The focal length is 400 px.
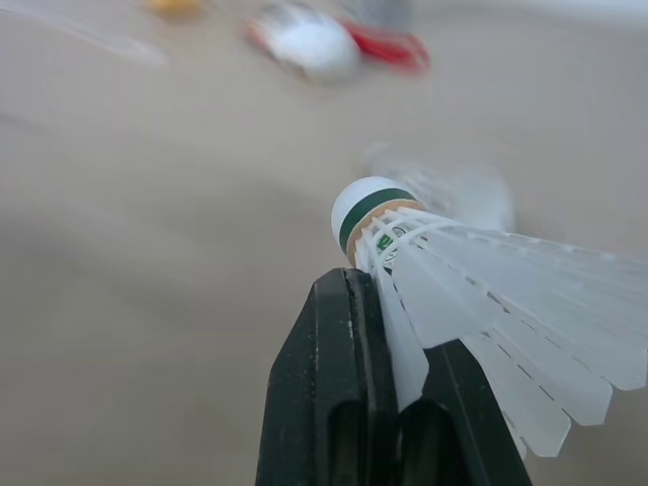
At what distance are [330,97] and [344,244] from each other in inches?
8.77

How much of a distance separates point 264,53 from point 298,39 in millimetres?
43

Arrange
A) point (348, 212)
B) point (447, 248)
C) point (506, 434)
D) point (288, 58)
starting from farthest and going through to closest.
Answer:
point (288, 58) → point (348, 212) → point (447, 248) → point (506, 434)

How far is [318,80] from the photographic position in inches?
12.57

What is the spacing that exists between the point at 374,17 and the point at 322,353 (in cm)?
39.2

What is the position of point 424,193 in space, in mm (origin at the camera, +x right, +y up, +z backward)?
(54, 27, -213)

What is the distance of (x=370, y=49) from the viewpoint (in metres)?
0.344

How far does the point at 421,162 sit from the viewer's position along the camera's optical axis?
0.244m

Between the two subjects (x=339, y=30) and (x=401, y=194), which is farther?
(x=339, y=30)

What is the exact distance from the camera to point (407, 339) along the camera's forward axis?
2.61 inches

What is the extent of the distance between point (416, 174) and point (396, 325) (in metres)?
0.180

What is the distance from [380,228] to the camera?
98 millimetres

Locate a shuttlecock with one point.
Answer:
(446,285)

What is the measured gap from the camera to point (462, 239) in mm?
86

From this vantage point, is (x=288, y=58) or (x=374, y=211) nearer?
(x=374, y=211)

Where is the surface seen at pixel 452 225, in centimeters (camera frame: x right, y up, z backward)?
(3.0, 0.4, -9.2)

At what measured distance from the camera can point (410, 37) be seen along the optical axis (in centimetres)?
38.5

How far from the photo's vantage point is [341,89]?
12.25 inches
